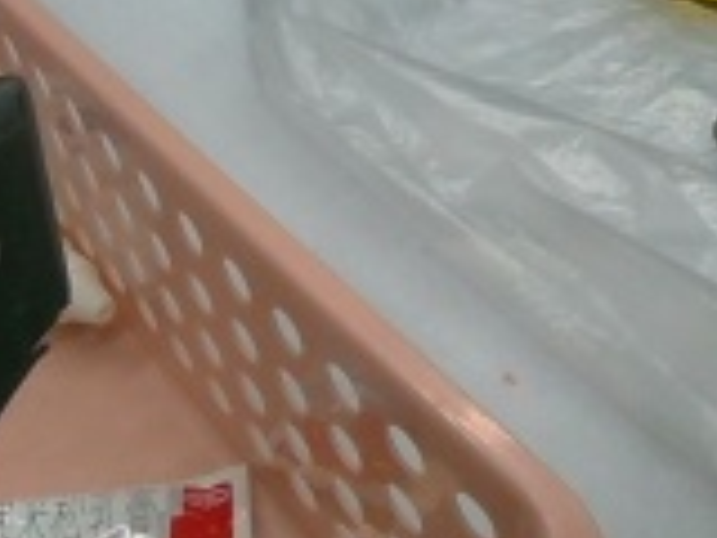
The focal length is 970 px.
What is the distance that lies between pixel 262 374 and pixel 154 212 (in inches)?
1.48

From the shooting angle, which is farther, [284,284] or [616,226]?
[616,226]

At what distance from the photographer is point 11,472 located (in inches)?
8.98

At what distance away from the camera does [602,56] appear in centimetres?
31.5

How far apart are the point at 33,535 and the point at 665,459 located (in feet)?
0.43

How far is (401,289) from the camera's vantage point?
0.26m

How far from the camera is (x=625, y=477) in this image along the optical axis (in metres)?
0.21

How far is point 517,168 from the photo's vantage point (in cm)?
28.3

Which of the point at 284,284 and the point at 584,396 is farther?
the point at 584,396

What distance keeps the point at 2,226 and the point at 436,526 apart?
3.63 inches

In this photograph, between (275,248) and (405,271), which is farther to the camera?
(405,271)

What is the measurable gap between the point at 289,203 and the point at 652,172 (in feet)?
0.35

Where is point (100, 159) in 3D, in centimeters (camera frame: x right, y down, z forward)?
(-5.1, -2.3, 20.4)

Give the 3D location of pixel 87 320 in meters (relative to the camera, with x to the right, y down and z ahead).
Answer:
(-0.062, 0.011, 0.239)

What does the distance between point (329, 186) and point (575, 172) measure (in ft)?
0.24

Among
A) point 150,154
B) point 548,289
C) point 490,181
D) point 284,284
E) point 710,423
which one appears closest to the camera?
point 284,284

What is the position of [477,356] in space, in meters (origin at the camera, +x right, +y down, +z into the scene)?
(0.030, 0.021, 0.239)

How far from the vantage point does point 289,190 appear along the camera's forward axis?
283 mm

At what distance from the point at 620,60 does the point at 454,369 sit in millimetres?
136

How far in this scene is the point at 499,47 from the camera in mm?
322

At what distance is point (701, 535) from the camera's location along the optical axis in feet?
0.67

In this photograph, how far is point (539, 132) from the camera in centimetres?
29.1

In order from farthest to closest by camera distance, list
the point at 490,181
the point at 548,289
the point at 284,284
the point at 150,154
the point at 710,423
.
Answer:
the point at 490,181, the point at 548,289, the point at 710,423, the point at 150,154, the point at 284,284
